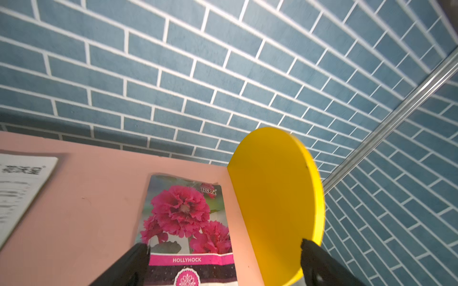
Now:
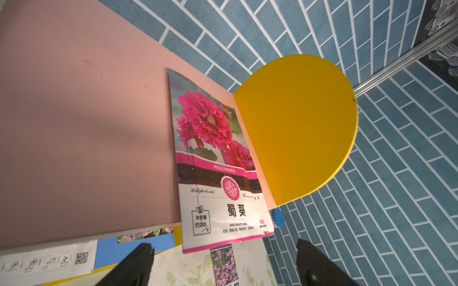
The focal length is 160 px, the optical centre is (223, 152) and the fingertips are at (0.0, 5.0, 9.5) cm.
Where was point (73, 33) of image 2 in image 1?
[81, 180]
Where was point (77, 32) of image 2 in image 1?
[84, 178]
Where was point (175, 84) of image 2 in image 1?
[152, 187]
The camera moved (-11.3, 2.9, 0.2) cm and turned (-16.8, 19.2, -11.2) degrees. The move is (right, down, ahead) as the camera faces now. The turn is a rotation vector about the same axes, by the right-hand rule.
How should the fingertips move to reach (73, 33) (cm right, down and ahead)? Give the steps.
Same point in image 1: (81, 180)
Lens distortion: small
Without the rotation = (81, 180) rotated by (16.8, -19.2, 11.2) degrees = (-68, 83)
Disparity in x = -68 - 73 = -141 px
Pixels from centre = -68 - 223 = -291 px
Depth = (focal length * move right - pixels from centre * move ahead) / disparity = (160 * (-11.3) - (-291) * 0.2) / (-141) = (-1808 - (-58.2)) / (-141) = -1749.8 / (-141) = 12.4 cm
Right of the camera: about -11.6 cm
Down from the camera: about -8.7 cm
Offset = (right, down, depth) - fingertips = (-11.6, -8.7, 12.4) - (0.0, 5.0, 9.5) = (-11.6, -13.7, 2.9) cm
Between the fingers? no
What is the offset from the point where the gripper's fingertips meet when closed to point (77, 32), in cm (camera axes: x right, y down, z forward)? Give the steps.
Same point in image 1: (84, 178)
Lens distortion: small
Without the rotation = (84, 178) rotated by (16.8, -19.2, 11.2) degrees = (-62, 81)
Disparity in x = -62 - 77 = -139 px
Pixels from centre = -62 - 223 = -285 px
Depth = (focal length * move right - pixels from centre * move ahead) / disparity = (160 * (-11.3) - (-285) * 0.2) / (-139) = (-1808 - (-57)) / (-139) = -1751 / (-139) = 12.6 cm
Right of the camera: about -11.5 cm
Down from the camera: about -8.9 cm
Offset = (right, down, depth) - fingertips = (-11.5, -8.9, 12.6) - (0.0, 5.0, 9.5) = (-11.5, -13.9, 3.1) cm
Between the fingers? no
